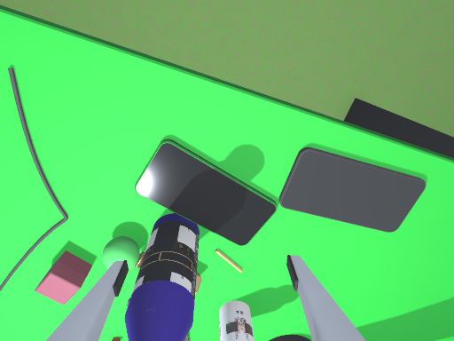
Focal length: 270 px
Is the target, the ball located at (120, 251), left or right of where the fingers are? left
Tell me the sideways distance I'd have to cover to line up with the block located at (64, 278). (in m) 0.165 m to the left
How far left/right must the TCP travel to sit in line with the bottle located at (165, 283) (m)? 0.038 m to the left
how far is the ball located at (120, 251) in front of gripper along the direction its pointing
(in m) 0.104 m
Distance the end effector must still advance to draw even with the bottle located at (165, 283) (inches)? 1.4 in
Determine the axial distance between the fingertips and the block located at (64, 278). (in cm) 10.1 cm
